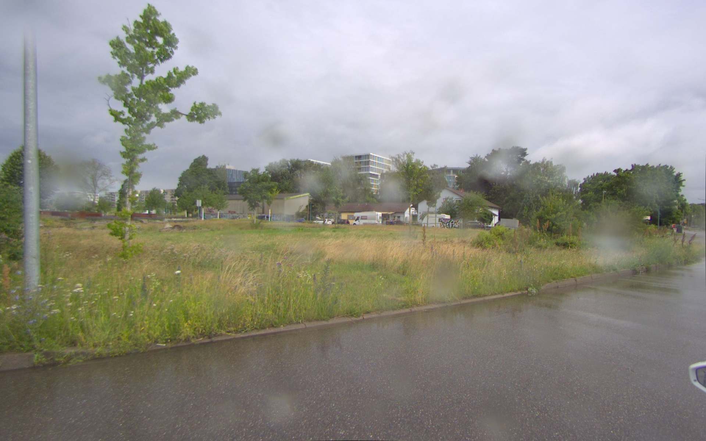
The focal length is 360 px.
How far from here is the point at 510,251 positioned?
12.4 m

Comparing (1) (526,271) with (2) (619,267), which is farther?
(2) (619,267)

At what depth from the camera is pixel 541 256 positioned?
11.9 m

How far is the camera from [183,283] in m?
5.63

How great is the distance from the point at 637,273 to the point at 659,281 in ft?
8.51

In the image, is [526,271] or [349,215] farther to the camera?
[349,215]

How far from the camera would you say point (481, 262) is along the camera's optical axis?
9.88 meters

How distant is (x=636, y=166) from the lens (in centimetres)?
5354

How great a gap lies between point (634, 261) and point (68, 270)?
1647 centimetres

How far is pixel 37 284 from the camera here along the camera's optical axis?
4718mm

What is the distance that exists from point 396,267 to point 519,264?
3045 mm

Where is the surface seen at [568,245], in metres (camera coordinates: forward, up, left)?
(15.24, -0.91, -8.96)

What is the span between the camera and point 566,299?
31.8ft

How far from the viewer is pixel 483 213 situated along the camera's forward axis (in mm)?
65990

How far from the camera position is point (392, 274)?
337 inches

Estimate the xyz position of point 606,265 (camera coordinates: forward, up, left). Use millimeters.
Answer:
(11432, -1301, -7915)

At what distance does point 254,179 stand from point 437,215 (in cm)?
3688

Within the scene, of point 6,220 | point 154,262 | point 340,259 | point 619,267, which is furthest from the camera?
point 619,267

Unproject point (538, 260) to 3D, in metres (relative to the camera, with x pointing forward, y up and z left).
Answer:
(9.98, -0.99, -5.04)

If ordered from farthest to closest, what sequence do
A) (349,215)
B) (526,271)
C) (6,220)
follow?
(349,215) > (526,271) > (6,220)

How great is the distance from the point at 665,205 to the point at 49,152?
8182 centimetres

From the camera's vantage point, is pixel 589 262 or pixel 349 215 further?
pixel 349 215

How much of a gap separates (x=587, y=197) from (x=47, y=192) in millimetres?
72009
